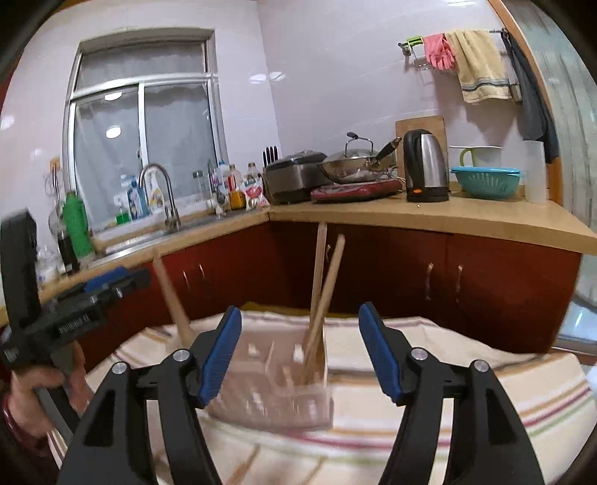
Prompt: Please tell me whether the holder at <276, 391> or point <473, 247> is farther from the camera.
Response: point <473, 247>

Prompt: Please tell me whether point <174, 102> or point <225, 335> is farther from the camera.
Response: point <174, 102>

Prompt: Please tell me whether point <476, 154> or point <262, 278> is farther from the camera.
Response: point <262, 278>

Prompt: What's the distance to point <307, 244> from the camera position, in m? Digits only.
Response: 0.856

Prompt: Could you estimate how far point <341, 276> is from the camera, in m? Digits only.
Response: 0.764

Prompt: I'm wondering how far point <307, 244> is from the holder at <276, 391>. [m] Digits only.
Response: 0.678

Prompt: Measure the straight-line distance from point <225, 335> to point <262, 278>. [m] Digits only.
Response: 0.917

